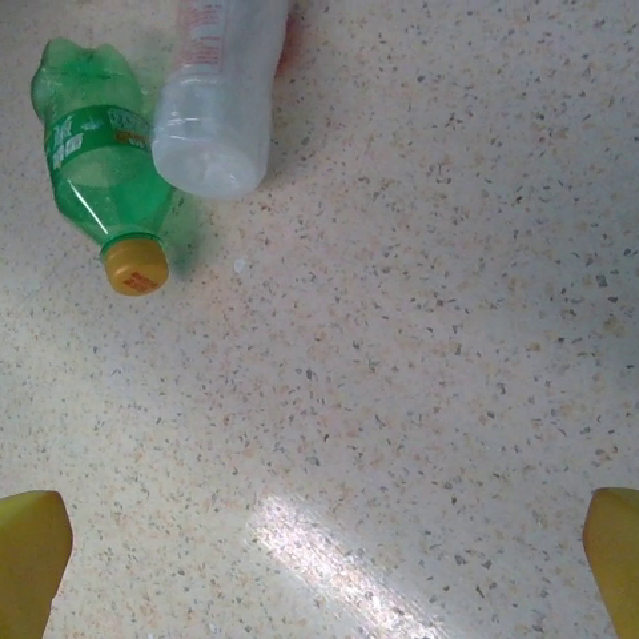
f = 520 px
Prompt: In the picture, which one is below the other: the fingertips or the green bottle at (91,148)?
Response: The fingertips

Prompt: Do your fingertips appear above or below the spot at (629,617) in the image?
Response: Above

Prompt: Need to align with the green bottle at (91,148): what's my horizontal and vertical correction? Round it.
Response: Left: 11 cm / up: 4 cm

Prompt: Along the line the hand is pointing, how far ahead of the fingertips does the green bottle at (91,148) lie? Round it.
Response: Around 20 cm

